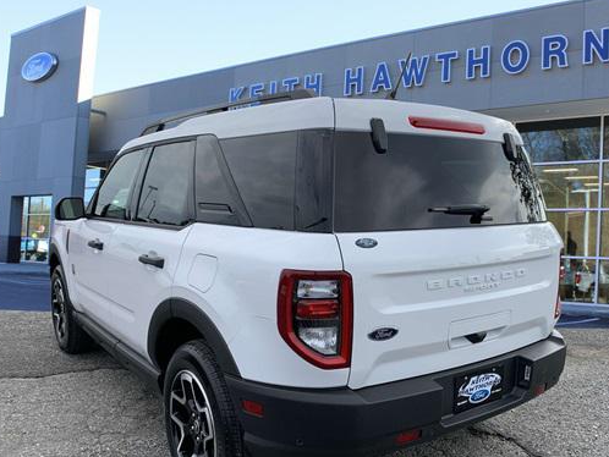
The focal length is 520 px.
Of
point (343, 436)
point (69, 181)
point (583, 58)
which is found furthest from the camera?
point (69, 181)

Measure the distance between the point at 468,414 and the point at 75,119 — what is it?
2122cm

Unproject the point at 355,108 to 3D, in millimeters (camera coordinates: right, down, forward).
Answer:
(235, -552, 2380)

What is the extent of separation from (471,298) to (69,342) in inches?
170

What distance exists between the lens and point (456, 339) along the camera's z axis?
7.85ft

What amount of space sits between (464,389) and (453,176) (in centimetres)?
104

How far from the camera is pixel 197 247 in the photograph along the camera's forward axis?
2629 millimetres

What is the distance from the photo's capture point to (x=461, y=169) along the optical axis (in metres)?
2.63

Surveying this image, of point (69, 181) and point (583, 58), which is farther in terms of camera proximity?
point (69, 181)

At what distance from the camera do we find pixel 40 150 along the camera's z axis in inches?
862

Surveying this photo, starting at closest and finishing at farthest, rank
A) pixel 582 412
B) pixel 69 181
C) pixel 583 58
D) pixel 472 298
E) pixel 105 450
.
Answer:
pixel 472 298
pixel 105 450
pixel 582 412
pixel 583 58
pixel 69 181

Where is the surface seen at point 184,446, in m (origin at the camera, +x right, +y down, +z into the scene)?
(-0.64, 1.16, 2.75)

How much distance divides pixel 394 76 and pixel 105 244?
11620mm

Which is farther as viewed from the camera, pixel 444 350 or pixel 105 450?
pixel 105 450

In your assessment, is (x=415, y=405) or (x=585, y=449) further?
(x=585, y=449)

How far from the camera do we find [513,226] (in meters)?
2.76

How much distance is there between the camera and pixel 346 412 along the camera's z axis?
2028mm

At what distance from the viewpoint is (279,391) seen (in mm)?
2107

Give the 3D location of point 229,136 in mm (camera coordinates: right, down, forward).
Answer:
(-398, -491, 2798)

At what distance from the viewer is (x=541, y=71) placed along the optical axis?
11.9 metres

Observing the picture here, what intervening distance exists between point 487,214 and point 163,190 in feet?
6.42

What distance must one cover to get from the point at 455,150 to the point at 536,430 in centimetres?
221

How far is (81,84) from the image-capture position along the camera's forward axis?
68.0 ft
